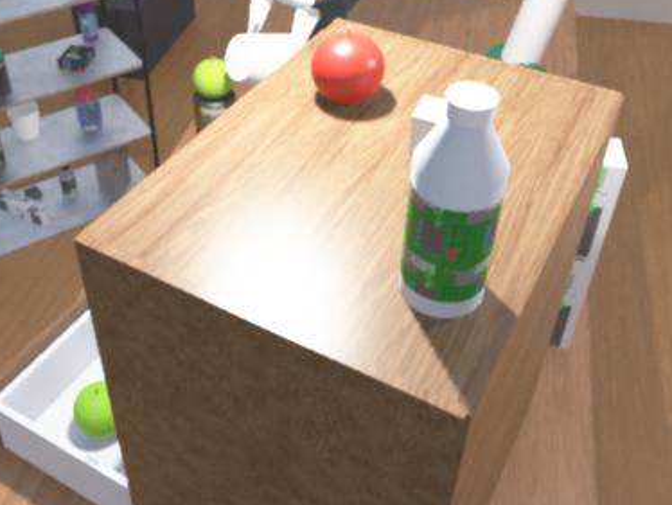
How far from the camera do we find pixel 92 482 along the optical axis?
91.2cm

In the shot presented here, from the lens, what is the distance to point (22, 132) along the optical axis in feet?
6.944

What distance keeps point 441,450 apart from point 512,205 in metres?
0.214

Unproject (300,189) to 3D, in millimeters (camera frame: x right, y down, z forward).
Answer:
(-29, -53, 646)

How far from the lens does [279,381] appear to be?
569 mm

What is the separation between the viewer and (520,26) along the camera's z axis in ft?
4.186

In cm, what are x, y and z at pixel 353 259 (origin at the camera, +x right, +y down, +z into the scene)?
(1.2, 0.4, 58.9)

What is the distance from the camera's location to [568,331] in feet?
3.738

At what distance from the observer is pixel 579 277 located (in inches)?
42.07

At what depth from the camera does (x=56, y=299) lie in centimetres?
202.9

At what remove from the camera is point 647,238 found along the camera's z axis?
90.53 inches
